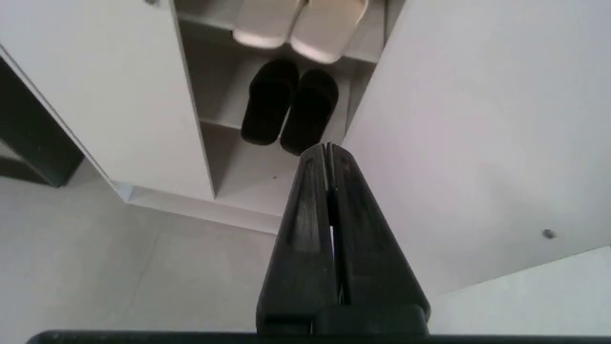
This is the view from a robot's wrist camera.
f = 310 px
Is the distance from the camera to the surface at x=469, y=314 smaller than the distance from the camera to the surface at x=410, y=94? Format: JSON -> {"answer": false}
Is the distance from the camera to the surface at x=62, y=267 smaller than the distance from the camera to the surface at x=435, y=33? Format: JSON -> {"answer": false}
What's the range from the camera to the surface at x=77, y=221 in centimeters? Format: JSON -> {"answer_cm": 96.8}
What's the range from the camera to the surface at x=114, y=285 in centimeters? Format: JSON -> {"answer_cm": 88.9}
